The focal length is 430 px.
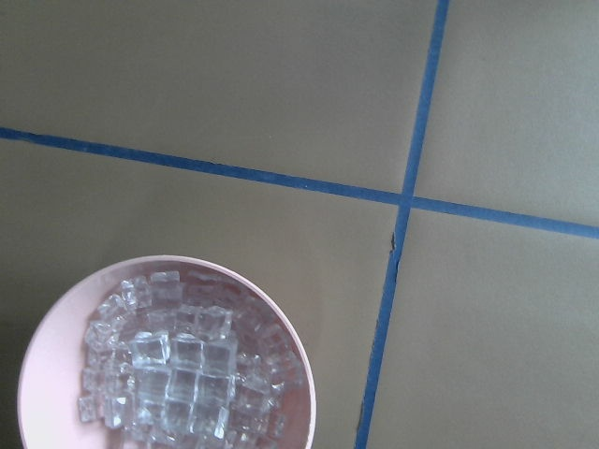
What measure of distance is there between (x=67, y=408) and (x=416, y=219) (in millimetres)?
320

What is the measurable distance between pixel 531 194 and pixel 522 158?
3.2cm

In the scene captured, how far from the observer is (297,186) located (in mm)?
383

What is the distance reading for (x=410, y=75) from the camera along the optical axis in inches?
14.90

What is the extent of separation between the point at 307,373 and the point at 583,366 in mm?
258

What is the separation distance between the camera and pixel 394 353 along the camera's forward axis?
38.1cm

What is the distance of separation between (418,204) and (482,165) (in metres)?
0.064

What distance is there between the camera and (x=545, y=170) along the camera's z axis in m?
0.374

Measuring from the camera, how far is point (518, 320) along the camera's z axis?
37.6 cm

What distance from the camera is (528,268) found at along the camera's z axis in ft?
1.232

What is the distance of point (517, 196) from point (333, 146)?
165 mm

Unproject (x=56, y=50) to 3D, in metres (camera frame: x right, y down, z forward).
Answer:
(-0.222, -0.157, 0.393)

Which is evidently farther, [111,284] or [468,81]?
[468,81]

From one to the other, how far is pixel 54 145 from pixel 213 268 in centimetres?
22.1

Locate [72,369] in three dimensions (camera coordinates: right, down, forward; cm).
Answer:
(-17.9, 11.5, 33.9)

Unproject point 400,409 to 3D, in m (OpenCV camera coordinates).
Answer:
(0.087, 0.164, 0.381)

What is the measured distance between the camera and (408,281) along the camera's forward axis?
1.246 feet

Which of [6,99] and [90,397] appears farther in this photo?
[6,99]

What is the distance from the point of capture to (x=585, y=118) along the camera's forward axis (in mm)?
372

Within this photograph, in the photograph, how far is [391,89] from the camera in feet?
1.244

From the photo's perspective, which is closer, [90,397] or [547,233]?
[90,397]
